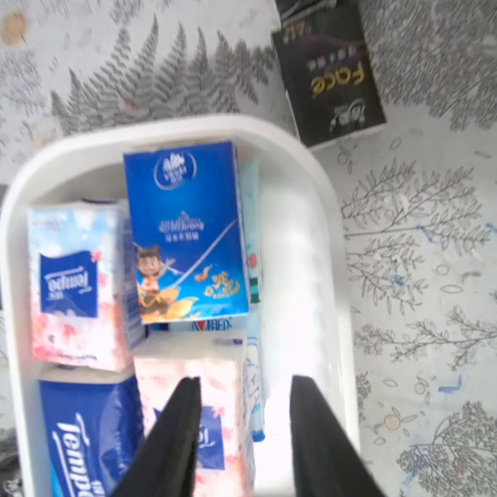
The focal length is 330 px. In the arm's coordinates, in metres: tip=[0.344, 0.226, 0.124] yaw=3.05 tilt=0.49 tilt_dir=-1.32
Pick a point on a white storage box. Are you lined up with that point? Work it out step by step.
White storage box: at (297, 239)
Going straight down, the gripper lands at: (276, 296)
Error right in the picture ~ 0.012 m
Error up in the picture ~ 0.033 m
Picture right, in the arm's axes = (cos(yaw), sin(yaw)) = (cos(3.05), sin(3.05)) = (-0.996, 0.091)
Picture up, in the arm's axes = (-sin(yaw), cos(yaw)) = (-0.091, -0.996)
Move = error right * picture right + error up * picture up = 0.012 * (-0.996, 0.091) + 0.033 * (-0.091, -0.996) = (-0.015, -0.032) m
New position = tip + move = (0.344, 0.226) + (-0.015, -0.032) = (0.329, 0.194) m
Distance to move = sqrt((-0.015)**2 + (-0.032)**2) = 0.035 m
Lined up (within 0.02 m)? 0.035 >= 0.02, so no
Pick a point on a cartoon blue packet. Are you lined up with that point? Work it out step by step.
Cartoon blue packet: at (188, 229)
Going straight down, the gripper lands at: (276, 296)
Error right in the picture ~ -0.034 m
Error up in the picture ~ 0.042 m
Picture right, in the arm's axes = (cos(yaw), sin(yaw)) = (cos(3.05), sin(3.05)) = (-0.996, 0.091)
Picture up, in the arm's axes = (-sin(yaw), cos(yaw)) = (-0.091, -0.996)
Move = error right * picture right + error up * picture up = -0.034 * (-0.996, 0.091) + 0.042 * (-0.091, -0.996) = (0.030, -0.045) m
New position = tip + move = (0.344, 0.226) + (0.030, -0.045) = (0.374, 0.181) m
Distance to move = sqrt(0.030**2 + (-0.045)**2) = 0.054 m
Lined up (within 0.02 m)? 0.054 >= 0.02, so no
